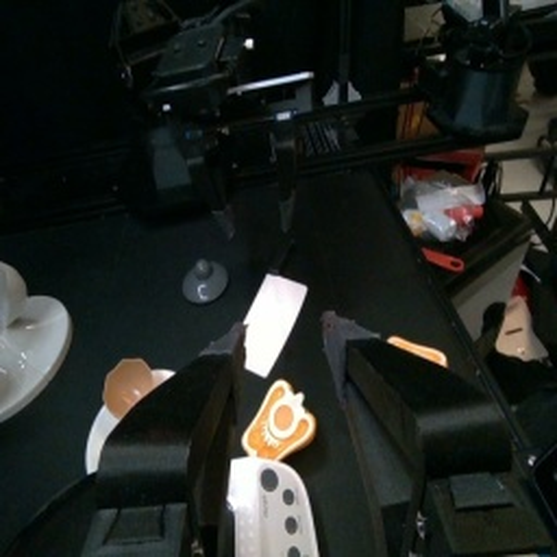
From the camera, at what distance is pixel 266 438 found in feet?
0.912

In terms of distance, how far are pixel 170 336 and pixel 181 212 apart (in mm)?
202

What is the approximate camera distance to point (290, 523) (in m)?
0.236

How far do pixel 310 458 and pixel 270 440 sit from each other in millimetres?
46

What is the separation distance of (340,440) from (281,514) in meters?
0.088

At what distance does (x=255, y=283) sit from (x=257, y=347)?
80 millimetres

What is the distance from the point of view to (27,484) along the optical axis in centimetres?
30.5

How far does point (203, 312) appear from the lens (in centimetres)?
41.4

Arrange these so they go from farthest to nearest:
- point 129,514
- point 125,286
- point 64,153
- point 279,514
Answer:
point 64,153 > point 125,286 > point 279,514 > point 129,514

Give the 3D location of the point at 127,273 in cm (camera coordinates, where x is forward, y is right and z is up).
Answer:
(47.2, -21.1, 0.8)

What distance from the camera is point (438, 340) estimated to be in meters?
0.362

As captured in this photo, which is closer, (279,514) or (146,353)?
(279,514)

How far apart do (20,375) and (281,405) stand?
286 millimetres

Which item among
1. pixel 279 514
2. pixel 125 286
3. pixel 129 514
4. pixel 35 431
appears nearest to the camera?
pixel 129 514

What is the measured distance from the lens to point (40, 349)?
383mm

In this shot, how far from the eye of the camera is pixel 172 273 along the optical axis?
46.2 centimetres

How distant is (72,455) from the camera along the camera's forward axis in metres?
0.318

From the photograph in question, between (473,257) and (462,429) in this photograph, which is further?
(473,257)

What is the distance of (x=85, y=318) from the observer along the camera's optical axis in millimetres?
426

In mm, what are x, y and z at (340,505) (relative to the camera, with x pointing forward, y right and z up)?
(274, 49, -137)

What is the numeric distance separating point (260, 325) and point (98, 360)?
7.27 inches

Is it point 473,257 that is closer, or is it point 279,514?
point 279,514

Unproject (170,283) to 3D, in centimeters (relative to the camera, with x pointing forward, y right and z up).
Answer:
(45.0, -14.3, -0.3)
